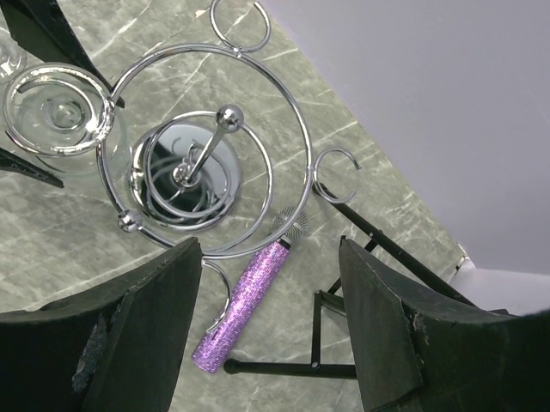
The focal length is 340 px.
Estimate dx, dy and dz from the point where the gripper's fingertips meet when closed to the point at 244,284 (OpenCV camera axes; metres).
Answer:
(-0.044, 0.087, 0.295)

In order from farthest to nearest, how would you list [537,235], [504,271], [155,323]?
1. [504,271]
2. [537,235]
3. [155,323]

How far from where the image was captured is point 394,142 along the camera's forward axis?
548 millimetres

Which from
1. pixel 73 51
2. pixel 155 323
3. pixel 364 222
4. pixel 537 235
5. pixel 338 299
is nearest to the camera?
pixel 155 323

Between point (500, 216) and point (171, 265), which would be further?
point (500, 216)

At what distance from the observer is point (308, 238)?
0.514 m

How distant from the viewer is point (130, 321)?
0.082m

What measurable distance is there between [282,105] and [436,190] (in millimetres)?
294

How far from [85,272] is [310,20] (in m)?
0.449

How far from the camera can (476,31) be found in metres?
0.350

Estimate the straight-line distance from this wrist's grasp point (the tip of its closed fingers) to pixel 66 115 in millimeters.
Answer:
150

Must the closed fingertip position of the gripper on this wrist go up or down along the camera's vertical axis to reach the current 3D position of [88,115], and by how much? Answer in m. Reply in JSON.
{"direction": "up", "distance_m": 0.072}

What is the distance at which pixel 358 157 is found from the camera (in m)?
0.559

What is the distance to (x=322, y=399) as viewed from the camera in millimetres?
504

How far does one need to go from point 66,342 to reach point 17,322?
0.013 m

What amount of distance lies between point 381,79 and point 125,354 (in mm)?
483

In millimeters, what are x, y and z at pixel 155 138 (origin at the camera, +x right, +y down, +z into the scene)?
(-162, -84, 431)

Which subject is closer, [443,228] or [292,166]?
[292,166]

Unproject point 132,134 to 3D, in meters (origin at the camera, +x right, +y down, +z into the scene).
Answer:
(-0.191, -0.089, 0.432)

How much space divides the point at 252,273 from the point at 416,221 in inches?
12.56

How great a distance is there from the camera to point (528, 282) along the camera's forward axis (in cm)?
54.2

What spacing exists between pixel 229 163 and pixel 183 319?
1.175 feet

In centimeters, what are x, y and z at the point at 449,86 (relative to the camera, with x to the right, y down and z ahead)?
(20.7, -14.6, 41.5)

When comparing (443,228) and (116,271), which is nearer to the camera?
(116,271)

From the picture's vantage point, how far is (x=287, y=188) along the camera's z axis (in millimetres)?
507

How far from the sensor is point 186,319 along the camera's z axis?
0.417ft

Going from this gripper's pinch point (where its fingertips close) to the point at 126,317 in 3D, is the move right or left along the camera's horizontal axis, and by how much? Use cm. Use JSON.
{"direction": "left", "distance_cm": 3.2}
